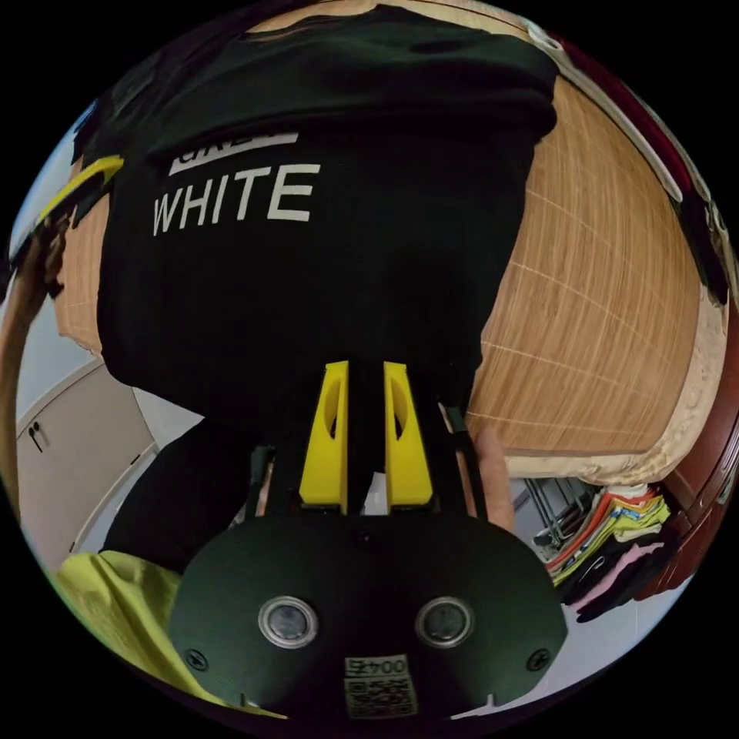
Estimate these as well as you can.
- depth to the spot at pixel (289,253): 0.124 metres
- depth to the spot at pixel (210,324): 0.152 metres
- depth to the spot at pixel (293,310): 0.141 metres
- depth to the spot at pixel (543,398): 0.152 metres
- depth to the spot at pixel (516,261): 0.114 metres
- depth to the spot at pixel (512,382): 0.150 metres
